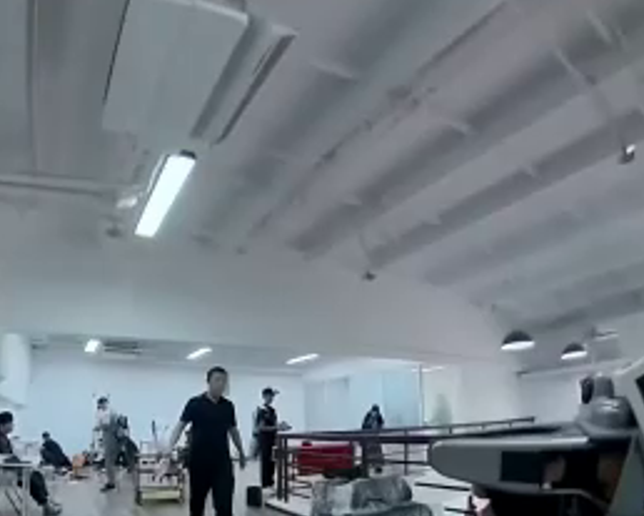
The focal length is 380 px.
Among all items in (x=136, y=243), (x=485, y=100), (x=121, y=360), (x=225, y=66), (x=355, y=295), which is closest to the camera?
(x=225, y=66)

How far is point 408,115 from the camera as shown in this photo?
3345mm

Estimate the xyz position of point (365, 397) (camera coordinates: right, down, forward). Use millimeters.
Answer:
(699, 1947, 5369)

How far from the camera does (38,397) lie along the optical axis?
3685 millimetres

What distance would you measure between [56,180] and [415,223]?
4059 mm

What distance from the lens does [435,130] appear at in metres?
3.59

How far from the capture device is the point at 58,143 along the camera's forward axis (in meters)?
2.54

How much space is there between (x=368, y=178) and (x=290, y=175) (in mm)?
808

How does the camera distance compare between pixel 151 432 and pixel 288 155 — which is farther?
pixel 151 432

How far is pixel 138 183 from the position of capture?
255.0 centimetres

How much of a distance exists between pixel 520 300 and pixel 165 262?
583.0 centimetres

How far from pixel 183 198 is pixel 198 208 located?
24.9 cm

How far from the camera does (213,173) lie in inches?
140.04

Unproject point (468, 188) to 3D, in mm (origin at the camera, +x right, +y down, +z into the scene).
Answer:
(1614, -789, 4476)

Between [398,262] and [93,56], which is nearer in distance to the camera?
[93,56]

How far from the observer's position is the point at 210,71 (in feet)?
5.89

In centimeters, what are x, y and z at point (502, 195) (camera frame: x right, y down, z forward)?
(200.3, -72.5, 444.1)

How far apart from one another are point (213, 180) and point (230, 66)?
1.88 meters

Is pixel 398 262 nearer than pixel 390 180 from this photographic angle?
No

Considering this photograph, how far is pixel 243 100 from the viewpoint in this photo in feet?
6.87

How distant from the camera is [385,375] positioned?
5668mm

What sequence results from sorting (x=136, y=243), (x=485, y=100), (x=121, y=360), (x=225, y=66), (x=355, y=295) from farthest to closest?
(x=355, y=295), (x=121, y=360), (x=136, y=243), (x=485, y=100), (x=225, y=66)

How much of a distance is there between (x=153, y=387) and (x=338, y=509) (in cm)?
374.0
